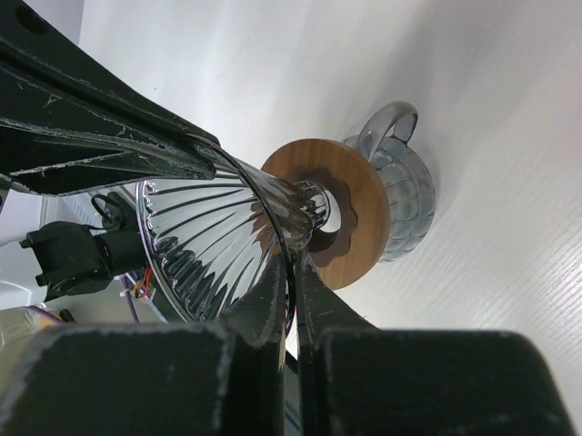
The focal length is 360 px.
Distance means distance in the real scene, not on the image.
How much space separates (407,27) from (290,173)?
15.6cm

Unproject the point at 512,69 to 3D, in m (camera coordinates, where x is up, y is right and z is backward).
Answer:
(0.104, 0.149, -0.242)

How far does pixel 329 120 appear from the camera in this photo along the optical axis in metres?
0.328

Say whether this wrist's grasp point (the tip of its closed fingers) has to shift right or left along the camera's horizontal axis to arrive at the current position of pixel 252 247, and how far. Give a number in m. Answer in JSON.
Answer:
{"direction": "left", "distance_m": 0.023}

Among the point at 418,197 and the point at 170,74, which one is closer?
the point at 418,197

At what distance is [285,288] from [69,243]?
416 mm

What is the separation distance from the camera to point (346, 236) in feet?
0.710

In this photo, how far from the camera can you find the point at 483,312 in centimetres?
28.1

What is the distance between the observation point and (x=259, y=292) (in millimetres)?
99

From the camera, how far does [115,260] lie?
46.6cm

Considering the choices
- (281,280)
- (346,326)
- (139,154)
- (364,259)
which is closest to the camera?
(346,326)

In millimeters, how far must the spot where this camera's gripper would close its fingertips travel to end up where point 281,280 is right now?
39

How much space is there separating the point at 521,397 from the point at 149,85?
52.3cm

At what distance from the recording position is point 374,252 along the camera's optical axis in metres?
0.209

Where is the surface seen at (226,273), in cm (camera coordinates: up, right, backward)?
(-3.0, -3.8, -19.8)

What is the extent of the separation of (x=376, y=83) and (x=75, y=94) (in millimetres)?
237

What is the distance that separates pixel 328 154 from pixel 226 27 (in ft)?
0.817

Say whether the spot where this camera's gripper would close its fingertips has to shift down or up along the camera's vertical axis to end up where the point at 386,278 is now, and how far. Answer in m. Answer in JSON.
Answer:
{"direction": "down", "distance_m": 0.036}

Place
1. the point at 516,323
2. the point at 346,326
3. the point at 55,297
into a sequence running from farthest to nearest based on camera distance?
1. the point at 55,297
2. the point at 516,323
3. the point at 346,326

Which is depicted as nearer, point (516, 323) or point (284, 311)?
point (284, 311)

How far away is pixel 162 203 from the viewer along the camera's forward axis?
187 millimetres

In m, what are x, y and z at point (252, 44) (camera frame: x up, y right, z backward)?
(0.180, -0.044, -0.362)

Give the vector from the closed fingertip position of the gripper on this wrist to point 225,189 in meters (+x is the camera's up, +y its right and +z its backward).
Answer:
(0.033, -0.035, -0.038)

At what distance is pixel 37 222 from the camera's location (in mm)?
738

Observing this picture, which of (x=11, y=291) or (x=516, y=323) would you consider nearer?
(x=516, y=323)

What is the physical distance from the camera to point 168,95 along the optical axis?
1.474 feet

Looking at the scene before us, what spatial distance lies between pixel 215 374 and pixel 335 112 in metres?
0.316
